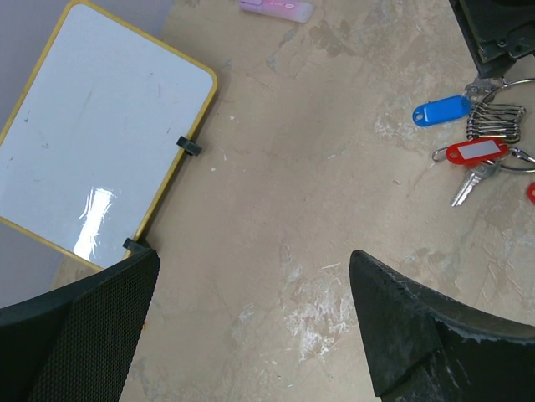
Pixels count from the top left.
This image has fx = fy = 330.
**To slide the blue-tagged key at <448, 109> toward the centre of the photo, which side of it should I push, right or left?
1: left
2: right**
2

**Gust hitting the silver key at <483, 171> on its outward-facing side: would it move left or right in the photo?
1: right
2: left**
2

